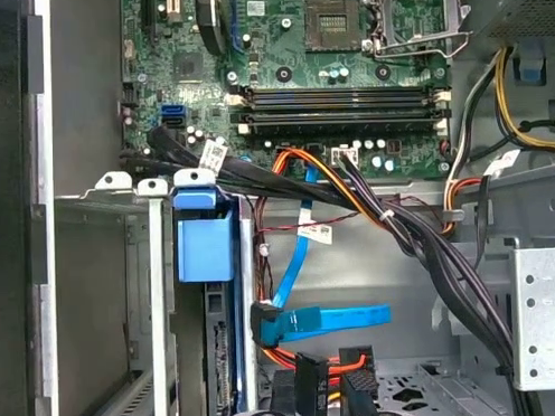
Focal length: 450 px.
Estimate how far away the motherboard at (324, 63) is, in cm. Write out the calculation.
Actual span ≈ 24.5 cm
Edge pixels: (123, 63), (448, 63)
Span in the image = 448 − 123 = 325 px
Distance = focal length × actual span ÷ span in the image = 450 × 24.5 ÷ 325 = 33.9 cm
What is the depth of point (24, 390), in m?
0.169
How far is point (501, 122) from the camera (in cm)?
31.6
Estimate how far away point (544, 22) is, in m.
0.293
